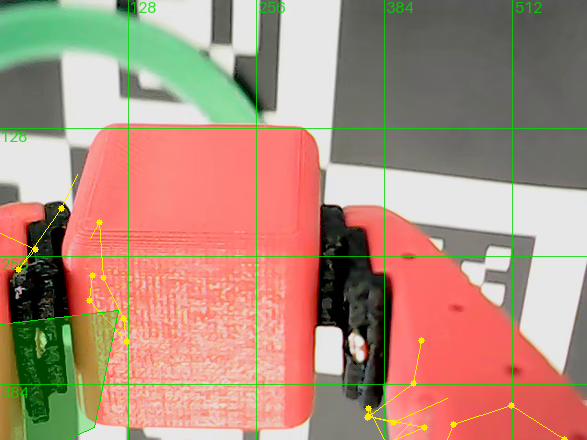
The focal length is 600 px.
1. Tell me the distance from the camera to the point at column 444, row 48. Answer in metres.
0.155 meters
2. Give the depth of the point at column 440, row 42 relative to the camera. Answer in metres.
0.154 meters
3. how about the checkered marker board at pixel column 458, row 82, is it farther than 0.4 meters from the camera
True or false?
false
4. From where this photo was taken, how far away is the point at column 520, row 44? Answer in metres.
0.153 meters
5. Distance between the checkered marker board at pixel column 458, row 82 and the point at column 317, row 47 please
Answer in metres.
0.038 meters
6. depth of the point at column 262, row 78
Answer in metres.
0.159 meters
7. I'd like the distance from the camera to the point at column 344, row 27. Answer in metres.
0.154 meters
